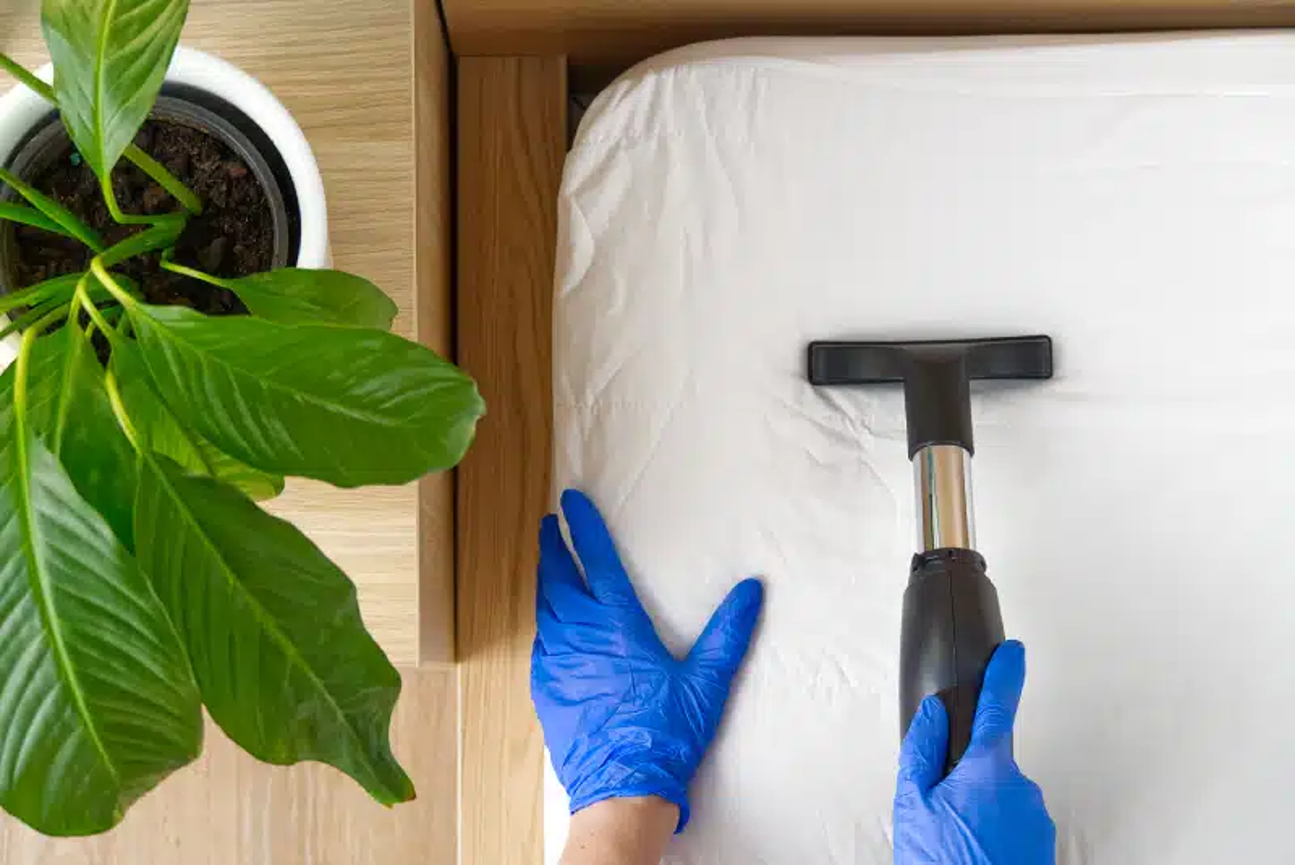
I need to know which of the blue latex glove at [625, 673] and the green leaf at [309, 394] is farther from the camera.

the blue latex glove

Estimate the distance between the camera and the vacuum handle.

approx. 39 inches

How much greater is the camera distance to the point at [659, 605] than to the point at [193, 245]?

approx. 7 inches

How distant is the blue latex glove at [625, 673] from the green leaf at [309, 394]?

approx. 16 inches

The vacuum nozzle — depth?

approx. 41 inches

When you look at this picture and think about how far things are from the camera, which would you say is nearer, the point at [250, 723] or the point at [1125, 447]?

the point at [250, 723]

